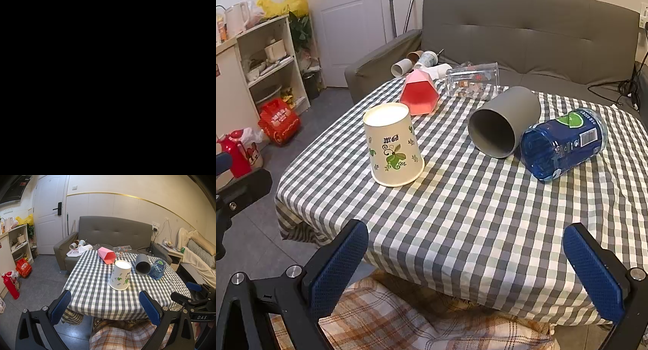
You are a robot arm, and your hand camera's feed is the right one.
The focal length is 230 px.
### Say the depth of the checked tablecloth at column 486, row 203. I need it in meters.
0.249 m

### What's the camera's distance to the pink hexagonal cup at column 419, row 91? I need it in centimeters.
37.2 cm

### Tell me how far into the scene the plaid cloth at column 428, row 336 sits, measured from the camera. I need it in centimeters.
26.3 cm

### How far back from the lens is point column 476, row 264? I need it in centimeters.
20.0 cm

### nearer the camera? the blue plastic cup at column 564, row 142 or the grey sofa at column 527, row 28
the blue plastic cup

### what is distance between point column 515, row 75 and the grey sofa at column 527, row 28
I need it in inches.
9.8 in

